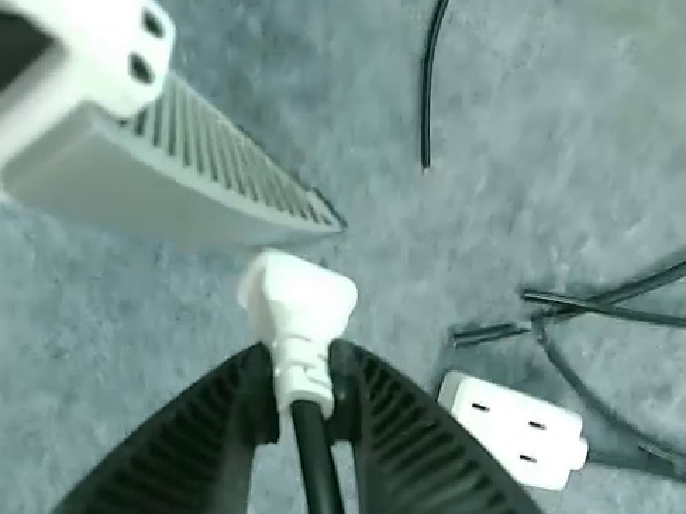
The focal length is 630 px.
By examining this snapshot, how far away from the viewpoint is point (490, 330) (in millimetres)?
240

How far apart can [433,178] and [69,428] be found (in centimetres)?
15.6

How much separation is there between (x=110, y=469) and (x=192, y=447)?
0.039 ft

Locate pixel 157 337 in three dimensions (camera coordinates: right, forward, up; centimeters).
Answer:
(-6.5, 22.4, -2.8)

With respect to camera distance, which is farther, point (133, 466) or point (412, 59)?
point (412, 59)

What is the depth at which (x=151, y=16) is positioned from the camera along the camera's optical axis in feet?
0.321

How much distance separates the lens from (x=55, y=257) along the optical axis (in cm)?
22.1

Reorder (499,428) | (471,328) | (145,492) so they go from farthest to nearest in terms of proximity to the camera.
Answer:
(471,328) → (499,428) → (145,492)

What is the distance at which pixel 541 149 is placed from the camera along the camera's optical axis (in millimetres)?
252

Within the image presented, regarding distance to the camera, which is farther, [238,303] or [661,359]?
[661,359]

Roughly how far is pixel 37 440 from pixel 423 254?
0.148 metres

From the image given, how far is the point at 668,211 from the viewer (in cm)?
25.9

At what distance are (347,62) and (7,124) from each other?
169mm

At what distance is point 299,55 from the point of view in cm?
23.9

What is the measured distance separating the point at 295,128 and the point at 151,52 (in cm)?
14.2

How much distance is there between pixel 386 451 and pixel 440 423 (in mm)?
10

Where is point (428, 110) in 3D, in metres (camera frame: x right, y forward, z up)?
(0.033, 0.242, 0.056)

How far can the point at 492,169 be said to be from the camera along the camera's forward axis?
0.813ft

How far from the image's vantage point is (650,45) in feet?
0.872

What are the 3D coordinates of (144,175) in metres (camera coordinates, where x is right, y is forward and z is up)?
(-0.031, 0.101, 0.013)

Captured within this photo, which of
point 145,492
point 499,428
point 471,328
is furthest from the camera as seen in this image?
point 471,328

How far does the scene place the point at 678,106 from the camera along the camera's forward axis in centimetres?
26.5

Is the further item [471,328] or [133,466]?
[471,328]
